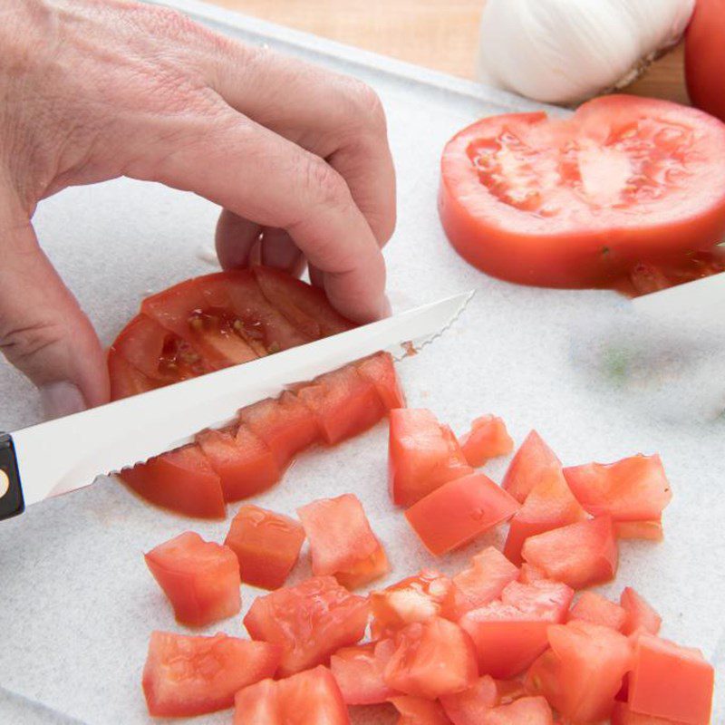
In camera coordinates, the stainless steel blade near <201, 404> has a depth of 45 centimetres.
